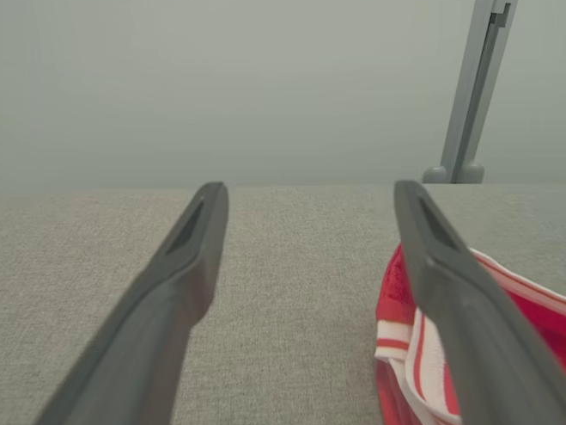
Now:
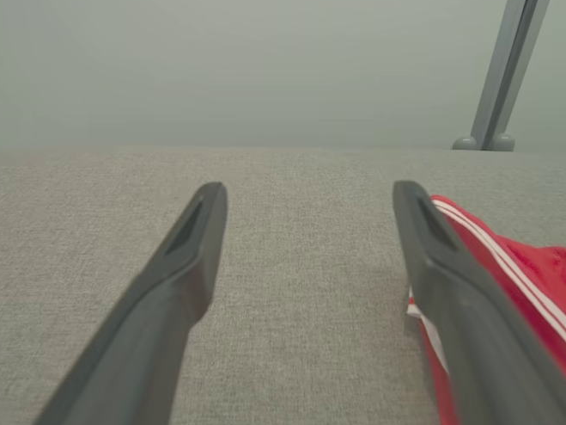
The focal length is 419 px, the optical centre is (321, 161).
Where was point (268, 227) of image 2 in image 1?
[223, 280]
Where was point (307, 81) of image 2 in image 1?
[275, 115]
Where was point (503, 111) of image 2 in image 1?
[472, 139]
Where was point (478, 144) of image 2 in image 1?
[448, 173]
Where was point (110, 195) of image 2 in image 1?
[60, 250]
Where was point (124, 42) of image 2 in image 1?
[87, 81]
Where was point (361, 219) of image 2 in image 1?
[320, 267]
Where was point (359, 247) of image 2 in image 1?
[317, 298]
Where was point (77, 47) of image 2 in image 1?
[39, 87]
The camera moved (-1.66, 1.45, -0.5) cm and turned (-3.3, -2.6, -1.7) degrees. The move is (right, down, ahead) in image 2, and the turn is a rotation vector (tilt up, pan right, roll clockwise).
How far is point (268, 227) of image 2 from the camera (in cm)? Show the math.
Same point in image 1: (223, 280)
Lens distortion: small
Without the rotation = (223, 280) rotated by (3.3, 2.6, 1.7) degrees = (241, 251)
Shift in x = 241 - 268 = -27 px
Pixels from centre = 241 - 321 = -80 px
Depth = (focal length * move right - pixels from centre * move ahead) / shift = (419 * (-1.66) - (-80) * (-0.5)) / (-27) = (-695.54 - 40) / (-27) = -735.54 / (-27) = 27.2 cm
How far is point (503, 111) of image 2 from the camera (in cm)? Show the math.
Same point in image 1: (472, 139)
Lens distortion: small
Without the rotation = (472, 139) rotated by (3.3, 2.6, 1.7) degrees = (496, 119)
Shift in y = 119 - 111 = 8 px, too small to triangulate
Estimated depth ≈ 68.6 cm
